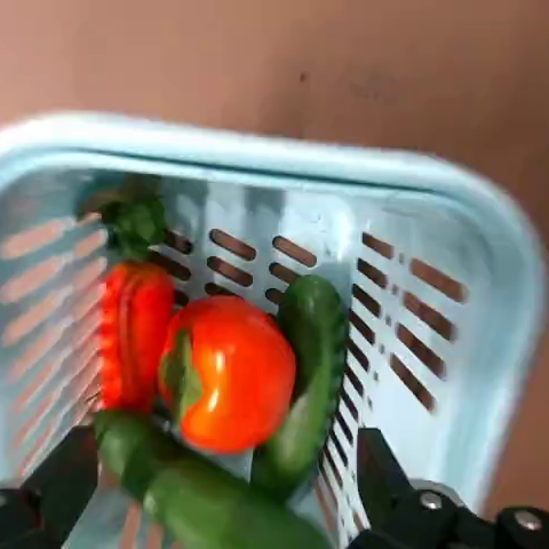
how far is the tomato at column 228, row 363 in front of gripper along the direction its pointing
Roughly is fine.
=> 7 centimetres.
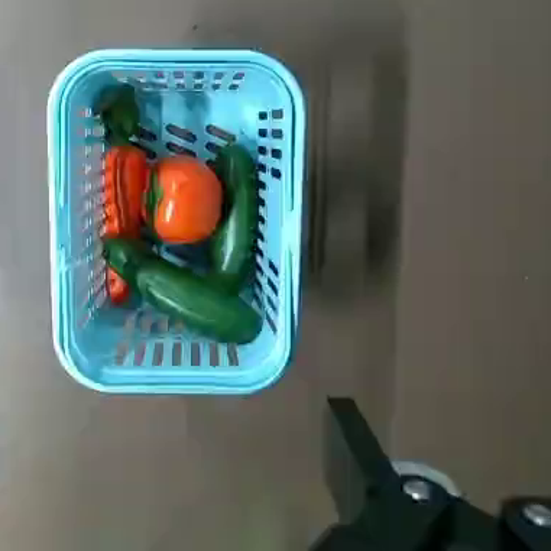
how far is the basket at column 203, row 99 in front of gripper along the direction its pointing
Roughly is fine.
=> 43 centimetres.
